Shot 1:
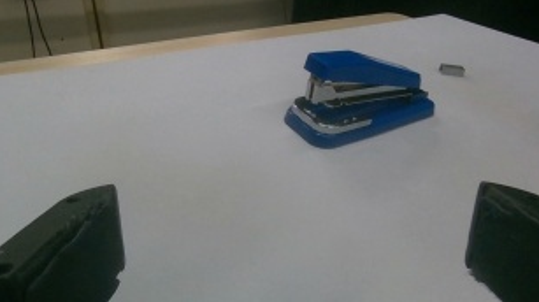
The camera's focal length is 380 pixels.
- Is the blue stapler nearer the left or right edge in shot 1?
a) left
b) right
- b
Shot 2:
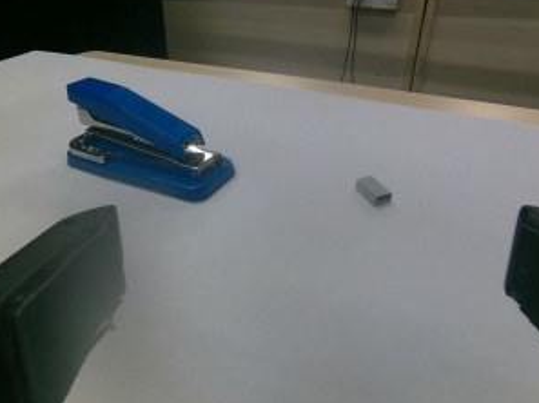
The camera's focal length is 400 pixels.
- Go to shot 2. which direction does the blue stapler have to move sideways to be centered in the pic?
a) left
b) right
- b
